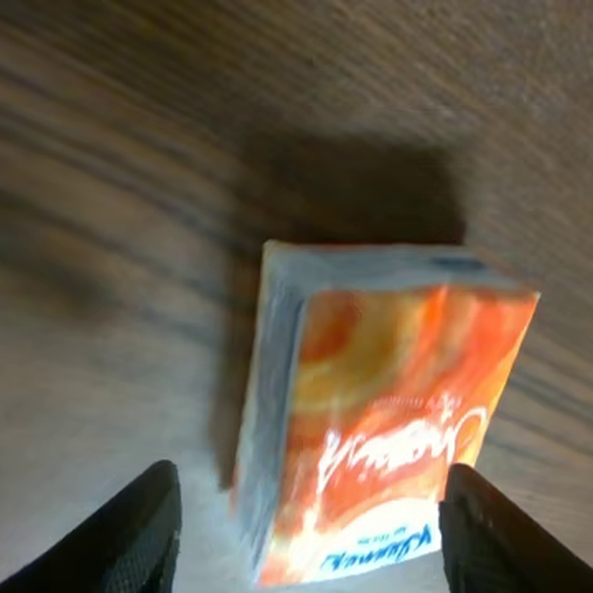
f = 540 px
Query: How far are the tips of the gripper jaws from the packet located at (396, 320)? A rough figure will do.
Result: 3 centimetres.
